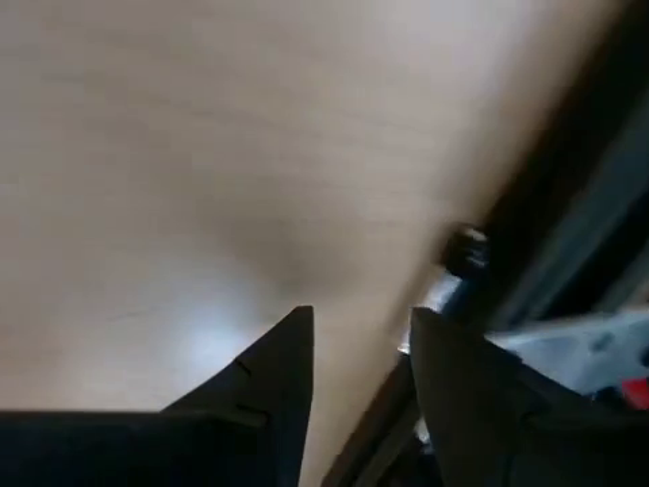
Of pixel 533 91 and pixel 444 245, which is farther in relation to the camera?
pixel 444 245

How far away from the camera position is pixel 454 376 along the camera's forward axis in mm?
79

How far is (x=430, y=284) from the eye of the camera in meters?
0.129

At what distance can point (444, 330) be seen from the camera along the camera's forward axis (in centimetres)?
8.9

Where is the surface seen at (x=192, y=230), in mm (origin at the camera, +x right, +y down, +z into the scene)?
(-26, -3, 86)

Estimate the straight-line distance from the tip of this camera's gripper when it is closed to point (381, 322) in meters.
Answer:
0.024

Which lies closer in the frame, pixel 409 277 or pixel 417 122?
pixel 417 122

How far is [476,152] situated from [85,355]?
0.327ft

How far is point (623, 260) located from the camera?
0.128 metres

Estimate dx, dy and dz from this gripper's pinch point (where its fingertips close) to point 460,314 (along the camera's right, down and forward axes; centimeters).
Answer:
(2.9, 0.1, 1.8)

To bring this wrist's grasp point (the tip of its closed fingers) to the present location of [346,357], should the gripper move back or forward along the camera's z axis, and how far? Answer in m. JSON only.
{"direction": "forward", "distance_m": 0.028}

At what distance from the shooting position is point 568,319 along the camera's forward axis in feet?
0.441

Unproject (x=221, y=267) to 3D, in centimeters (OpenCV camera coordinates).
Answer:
(-2.2, 0.5, 9.5)

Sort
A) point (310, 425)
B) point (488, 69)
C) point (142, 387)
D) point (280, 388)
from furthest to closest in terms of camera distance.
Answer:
1. point (310, 425)
2. point (142, 387)
3. point (488, 69)
4. point (280, 388)

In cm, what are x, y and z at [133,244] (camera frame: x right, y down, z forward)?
(-3.7, 0.0, 8.3)

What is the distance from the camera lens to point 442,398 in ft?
0.277

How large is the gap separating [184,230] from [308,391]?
0.040 metres

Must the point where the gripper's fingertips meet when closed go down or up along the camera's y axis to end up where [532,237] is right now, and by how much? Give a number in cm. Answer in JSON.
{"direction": "up", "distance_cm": 2.1}

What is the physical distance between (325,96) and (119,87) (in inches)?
1.33

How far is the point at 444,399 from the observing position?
8.4 centimetres

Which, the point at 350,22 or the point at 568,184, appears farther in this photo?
the point at 568,184

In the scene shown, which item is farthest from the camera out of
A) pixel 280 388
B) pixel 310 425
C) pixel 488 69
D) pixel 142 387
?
pixel 310 425

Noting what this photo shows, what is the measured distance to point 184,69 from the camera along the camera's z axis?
0.222 feet

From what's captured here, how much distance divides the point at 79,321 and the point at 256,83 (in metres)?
0.061

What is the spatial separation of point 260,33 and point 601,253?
4.19 inches

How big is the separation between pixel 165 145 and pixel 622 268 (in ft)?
0.431

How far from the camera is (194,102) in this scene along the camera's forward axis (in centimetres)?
7.1
